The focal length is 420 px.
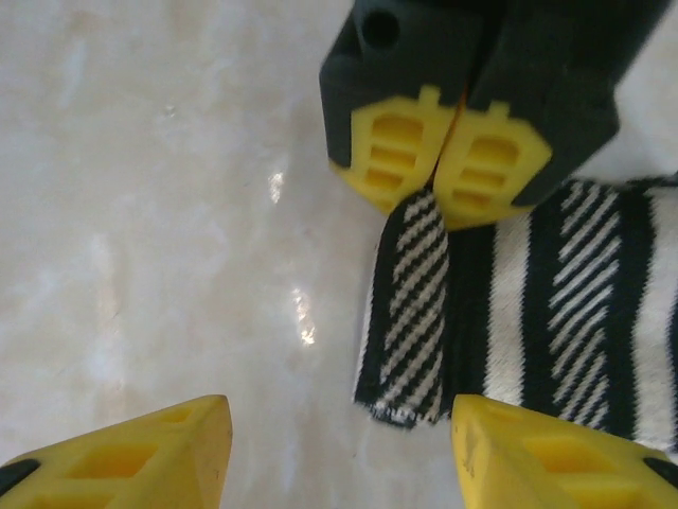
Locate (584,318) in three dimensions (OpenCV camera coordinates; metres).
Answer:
(0.078, 0.019, 0.131)

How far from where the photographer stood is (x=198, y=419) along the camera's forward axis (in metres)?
0.076

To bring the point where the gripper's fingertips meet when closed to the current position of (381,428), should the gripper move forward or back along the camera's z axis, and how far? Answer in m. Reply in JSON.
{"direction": "forward", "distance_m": 0.036}

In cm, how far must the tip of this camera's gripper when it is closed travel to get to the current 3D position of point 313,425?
3.8

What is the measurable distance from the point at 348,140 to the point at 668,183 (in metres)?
0.128

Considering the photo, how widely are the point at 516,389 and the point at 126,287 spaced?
0.125 metres

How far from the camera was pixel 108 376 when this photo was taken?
125mm

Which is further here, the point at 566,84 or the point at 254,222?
the point at 254,222

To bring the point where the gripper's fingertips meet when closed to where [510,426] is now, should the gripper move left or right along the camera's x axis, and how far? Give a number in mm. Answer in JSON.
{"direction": "right", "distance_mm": 31}

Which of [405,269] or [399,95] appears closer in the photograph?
[399,95]

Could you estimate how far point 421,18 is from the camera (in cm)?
6.1

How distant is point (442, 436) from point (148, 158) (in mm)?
135

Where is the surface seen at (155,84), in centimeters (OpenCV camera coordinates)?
(-6.8, -6.5, 15.3)

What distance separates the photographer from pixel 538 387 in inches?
4.94

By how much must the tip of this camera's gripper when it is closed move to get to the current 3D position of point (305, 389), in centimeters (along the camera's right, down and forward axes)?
(-1.1, 0.5, 3.7)

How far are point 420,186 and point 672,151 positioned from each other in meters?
0.137

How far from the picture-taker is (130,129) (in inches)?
5.80

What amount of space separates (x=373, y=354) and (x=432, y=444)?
50mm

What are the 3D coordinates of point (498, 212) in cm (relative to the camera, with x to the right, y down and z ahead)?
(4.0, -1.2, 10.6)

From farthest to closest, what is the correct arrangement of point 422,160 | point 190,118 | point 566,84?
point 190,118, point 422,160, point 566,84

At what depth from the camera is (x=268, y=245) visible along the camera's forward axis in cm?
14.1

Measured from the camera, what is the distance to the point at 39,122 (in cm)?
14.4

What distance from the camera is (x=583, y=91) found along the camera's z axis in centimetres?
6.2

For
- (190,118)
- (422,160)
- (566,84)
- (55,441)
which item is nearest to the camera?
(566,84)

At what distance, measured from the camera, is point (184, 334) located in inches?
5.14

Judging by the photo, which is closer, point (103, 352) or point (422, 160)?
point (422, 160)

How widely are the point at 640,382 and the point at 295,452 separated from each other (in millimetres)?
109
